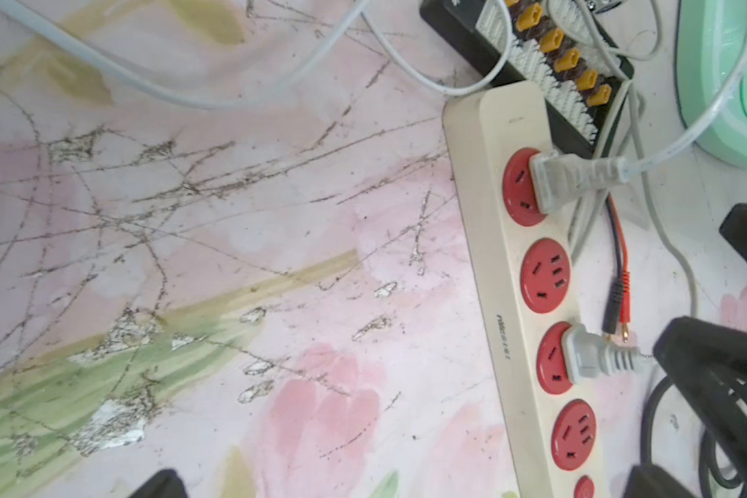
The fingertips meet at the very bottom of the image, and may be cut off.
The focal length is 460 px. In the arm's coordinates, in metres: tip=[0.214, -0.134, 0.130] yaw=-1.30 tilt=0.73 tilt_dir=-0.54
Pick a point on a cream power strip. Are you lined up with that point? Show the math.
Cream power strip: at (496, 123)
Where the gripper would land if lowered straight down: (257, 365)
Gap right in the image ≈ 0.104 m
Gap up in the image ≈ 0.102 m
Image right, in the arm's axes = (cos(yaw), sin(yaw)) = (cos(-1.30), sin(-1.30)) = (0.267, -0.964)
Image up, in the arm's axes = (-sin(yaw), cos(yaw)) = (0.964, 0.267)
Move = gap right × image right + gap up × image up = 0.104 × (0.267, -0.964) + 0.102 × (0.964, 0.267) = (0.126, -0.073) m
Target = tip + move = (0.214, -0.134) + (0.126, -0.073) = (0.340, -0.207) m
Distance to move = √(0.126² + (-0.073)²) = 0.146 m
Lined up (within 0.02 m)? 0.146 ≥ 0.02, so no
